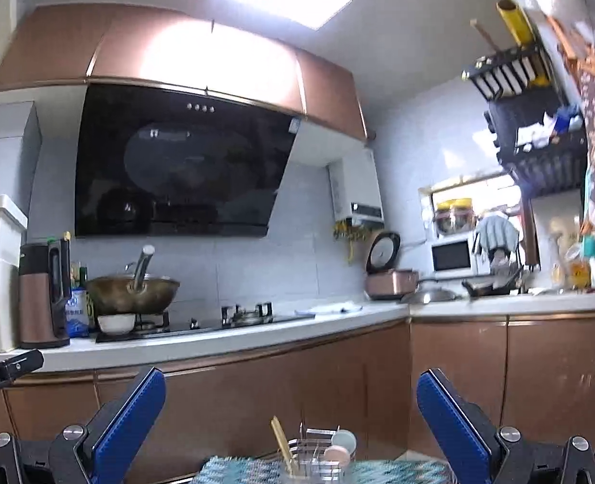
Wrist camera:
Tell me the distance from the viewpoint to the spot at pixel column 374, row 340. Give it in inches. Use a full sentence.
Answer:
The spot at pixel column 374, row 340 appears at a camera distance of 40.5in.
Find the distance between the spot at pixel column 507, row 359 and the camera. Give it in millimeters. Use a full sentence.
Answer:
Measured from the camera, the spot at pixel column 507, row 359 is 802mm away.
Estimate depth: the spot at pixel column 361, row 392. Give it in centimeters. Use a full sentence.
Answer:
The estimated depth of the spot at pixel column 361, row 392 from the camera is 95.0cm.
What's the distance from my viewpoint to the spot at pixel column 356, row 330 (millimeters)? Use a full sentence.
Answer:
The spot at pixel column 356, row 330 lies at roughly 980mm from the camera.
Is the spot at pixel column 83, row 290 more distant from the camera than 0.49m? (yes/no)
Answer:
Yes.
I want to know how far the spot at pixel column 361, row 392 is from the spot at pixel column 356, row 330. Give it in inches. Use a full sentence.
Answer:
The spot at pixel column 361, row 392 and the spot at pixel column 356, row 330 sit about 9.3in from each other.
